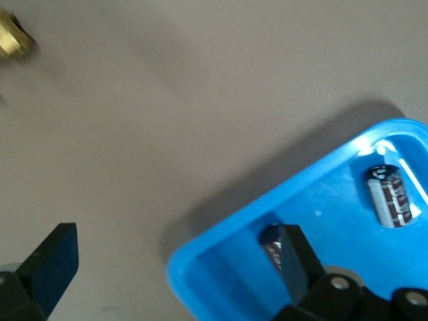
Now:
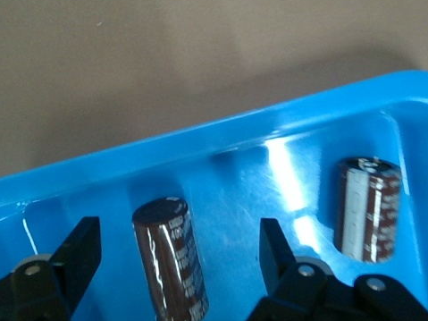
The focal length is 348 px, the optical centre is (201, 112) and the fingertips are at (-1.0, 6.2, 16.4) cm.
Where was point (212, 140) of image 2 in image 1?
[290, 189]
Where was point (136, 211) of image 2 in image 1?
[257, 237]
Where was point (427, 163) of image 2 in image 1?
[416, 159]
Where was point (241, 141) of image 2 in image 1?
[305, 184]
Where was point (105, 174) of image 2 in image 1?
[239, 225]
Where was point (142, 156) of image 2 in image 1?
[255, 213]
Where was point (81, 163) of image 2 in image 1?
[224, 223]
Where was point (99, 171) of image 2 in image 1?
[235, 224]
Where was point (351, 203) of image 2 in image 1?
[376, 198]
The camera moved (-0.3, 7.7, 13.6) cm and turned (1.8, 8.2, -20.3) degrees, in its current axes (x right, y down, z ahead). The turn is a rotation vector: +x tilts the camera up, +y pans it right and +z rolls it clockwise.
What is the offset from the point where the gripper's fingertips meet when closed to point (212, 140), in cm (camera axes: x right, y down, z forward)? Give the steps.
Same point in image 1: (290, 189)
Lens distortion: small
Without the rotation = (290, 189) rotated by (-1.8, -8.2, 20.3) degrees = (207, 216)
Parallax in y = 216 - 140 = 76 px
Pixels from centre = 216 - 112 = 104 px
Depth = (focal length * move down - pixels from centre * move ahead) / parallax = (348 * 7.7 - 104 * 13.6) / 76 = (2679.6 - 1414.4) / 76 = 1265.2 / 76 = 16.6 cm
Right of the camera = (x - centre x) * depth / focal length = (212 - 201) * 16.6 / 348 = 0.5 cm
Down from the camera = (y - centre y) * depth / focal length = (140 - 112) * 16.6 / 348 = 1.3 cm
Offset = (right, down, depth) - fingertips = (0.5, 1.3, 16.6) - (-1.0, 6.2, 16.4) = (1.5, -4.9, 0.2) cm
Between the fingers? no
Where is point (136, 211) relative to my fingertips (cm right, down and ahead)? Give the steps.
Same point in image 1: (257, 237)
Lens distortion: small
Without the rotation = (257, 237) rotated by (-1.8, -8.2, 20.3) degrees = (159, 252)
Parallax in y = 252 - 211 = 41 px
Pixels from centre = 252 - 112 = 140 px
Depth = (focal length * move down - pixels from centre * move ahead) / parallax = (348 * 7.7 - 140 * 13.6) / 41 = (2679.6 - 1904) / 41 = 775.6 / 41 = 18.9 cm
Right of the camera = (x - centre x) * depth / focal length = (136 - 201) * 18.9 / 348 = -3.5 cm
Down from the camera = (y - centre y) * depth / focal length = (211 - 112) * 18.9 / 348 = 5.4 cm
Offset = (right, down, depth) - fingertips = (-3.5, 5.4, 18.9) - (-1.0, 6.2, 16.4) = (-2.5, -0.8, 2.5) cm
Between the fingers? no
